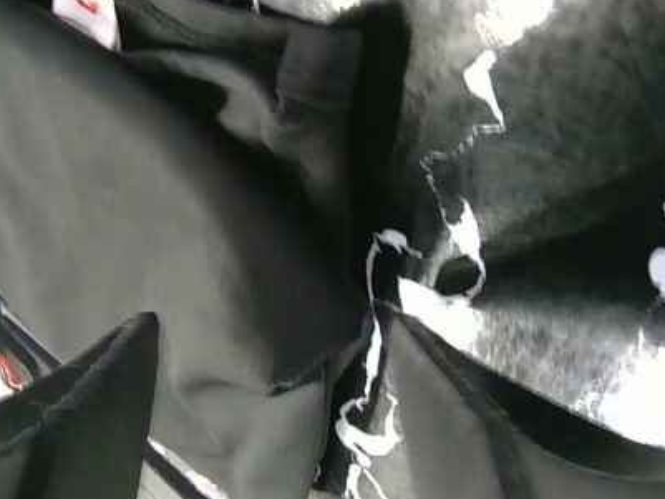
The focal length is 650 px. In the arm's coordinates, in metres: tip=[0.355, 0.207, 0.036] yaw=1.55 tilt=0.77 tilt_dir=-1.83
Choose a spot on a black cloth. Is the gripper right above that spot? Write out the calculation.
Black cloth: at (105, 206)
Going straight down, the gripper lands at: (272, 323)
Gap right in the image ≈ -0.068 m
Gap up in the image ≈ -0.002 m
Image right, in the arm's axes = (cos(yaw), sin(yaw)) = (cos(1.55), sin(1.55)) = (0.021, 1.000)
Image up, in the arm's axes = (-sin(yaw), cos(yaw)) = (-1.000, 0.021)
Move = gap right × image right + gap up × image up = -0.068 × (0.021, 1.000) + (-0.002) × (-1.000, 0.021) = (0.001, -0.068) m
New position = tip + move = (0.355, 0.207) + (0.001, -0.068) = (0.356, 0.139) m
Length of the move = √(0.001² + (-0.068)²) = 0.068 m
Lined up (within 0.02 m)? 0.068 ≥ 0.02, so no
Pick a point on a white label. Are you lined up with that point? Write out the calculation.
White label: at (83, 7)
Going straight down, the gripper lands at: (272, 323)
Gap right in the image ≈ -0.097 m
Gap up in the image ≈ 0.042 m
Image right, in the arm's axes = (cos(yaw), sin(yaw)) = (cos(1.55), sin(1.55)) = (0.021, 1.000)
Image up, in the arm's axes = (-sin(yaw), cos(yaw)) = (-1.000, 0.021)
Move = gap right × image right + gap up × image up = -0.097 × (0.021, 1.000) + 0.042 × (-1.000, 0.021) = (-0.044, -0.096) m
New position = tip + move = (0.355, 0.207) + (-0.044, -0.096) = (0.311, 0.111) m
Length of the move = √((-0.044)² + (-0.096)²) = 0.106 m
Lined up (within 0.02 m)? 0.106 ≥ 0.02, so no
